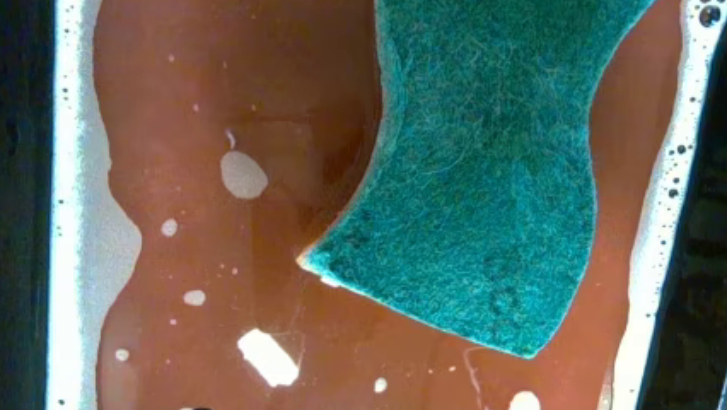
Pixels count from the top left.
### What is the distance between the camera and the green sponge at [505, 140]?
The distance between the camera and the green sponge at [505, 140] comes out to 128 mm.

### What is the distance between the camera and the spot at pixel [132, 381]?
The distance between the camera and the spot at pixel [132, 381] comes out to 162 mm.

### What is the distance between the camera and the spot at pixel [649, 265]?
The distance between the camera and the spot at pixel [649, 265] comes out to 158 mm.

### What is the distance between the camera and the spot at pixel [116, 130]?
The distance between the camera and the spot at pixel [116, 130] comes out to 154 mm.

